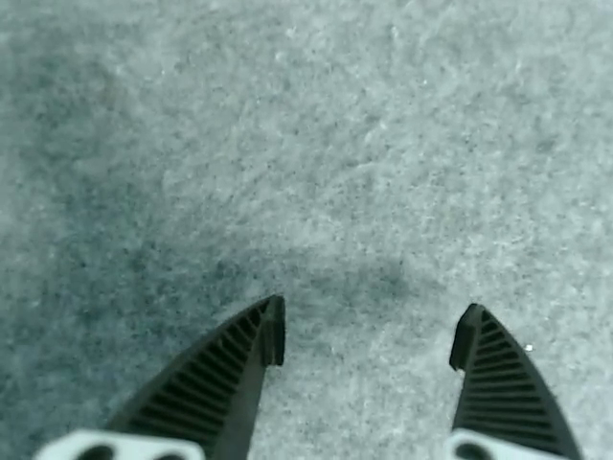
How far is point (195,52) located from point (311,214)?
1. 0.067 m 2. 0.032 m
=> 1.
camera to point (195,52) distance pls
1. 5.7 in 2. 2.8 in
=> 1.
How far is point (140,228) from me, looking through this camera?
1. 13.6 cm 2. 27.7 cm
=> 1.
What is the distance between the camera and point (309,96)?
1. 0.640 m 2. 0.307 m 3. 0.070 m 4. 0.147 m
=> 4.
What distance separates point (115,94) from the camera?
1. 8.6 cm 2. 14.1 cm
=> 2.
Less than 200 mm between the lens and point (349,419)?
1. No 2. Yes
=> 2.
